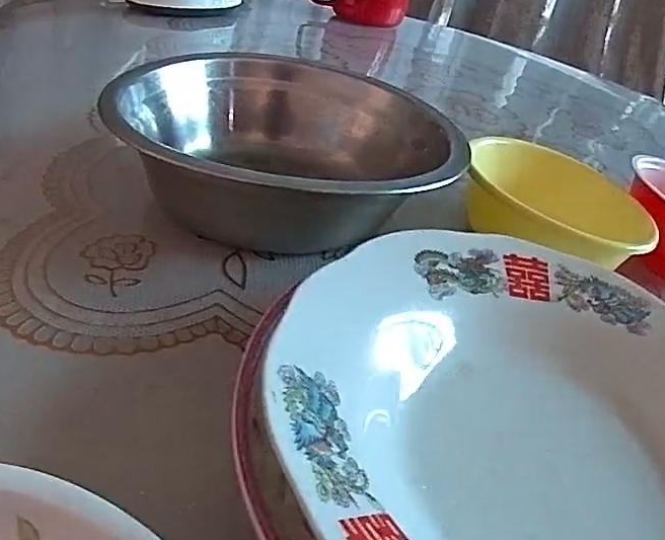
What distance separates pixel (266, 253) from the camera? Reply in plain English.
It's 27.2 cm away.
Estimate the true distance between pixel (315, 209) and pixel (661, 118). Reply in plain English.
approx 75.8 cm
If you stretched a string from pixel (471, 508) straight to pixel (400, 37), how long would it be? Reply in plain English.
Around 64.7 cm, point to point.
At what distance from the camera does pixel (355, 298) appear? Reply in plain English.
Pixel (355, 298) sits about 19.7 cm away.
